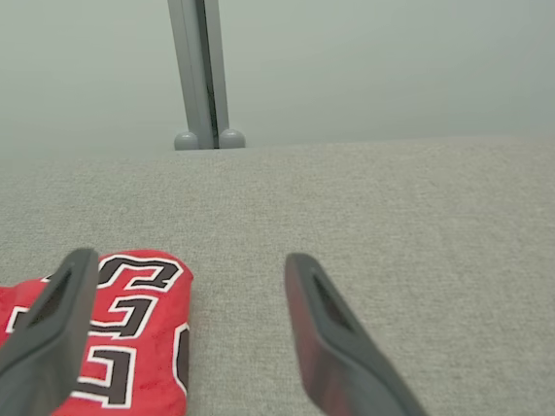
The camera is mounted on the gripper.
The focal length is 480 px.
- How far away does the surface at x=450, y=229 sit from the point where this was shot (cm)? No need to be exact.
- 32 cm
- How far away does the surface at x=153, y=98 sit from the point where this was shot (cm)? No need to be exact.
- 70 cm
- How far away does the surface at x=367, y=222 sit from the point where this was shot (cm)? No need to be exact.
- 33 cm
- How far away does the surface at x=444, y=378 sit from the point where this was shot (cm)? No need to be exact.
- 23 cm
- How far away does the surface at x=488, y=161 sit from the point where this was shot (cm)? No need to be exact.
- 40 cm
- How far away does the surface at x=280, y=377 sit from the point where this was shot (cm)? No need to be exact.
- 22 cm
